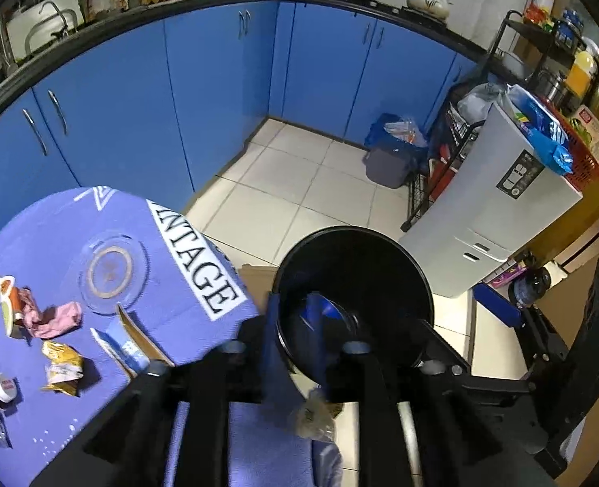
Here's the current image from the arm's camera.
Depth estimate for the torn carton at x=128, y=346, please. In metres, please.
Somewhere near 0.162 m.
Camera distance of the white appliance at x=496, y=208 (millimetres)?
The camera is 511 mm from the white appliance at x=496, y=208.
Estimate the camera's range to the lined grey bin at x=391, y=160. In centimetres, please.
Looks like 104.8 cm.
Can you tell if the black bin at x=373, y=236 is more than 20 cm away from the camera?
yep
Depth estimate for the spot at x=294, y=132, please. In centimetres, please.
Around 133.0 cm.
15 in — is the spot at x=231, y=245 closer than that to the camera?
nope
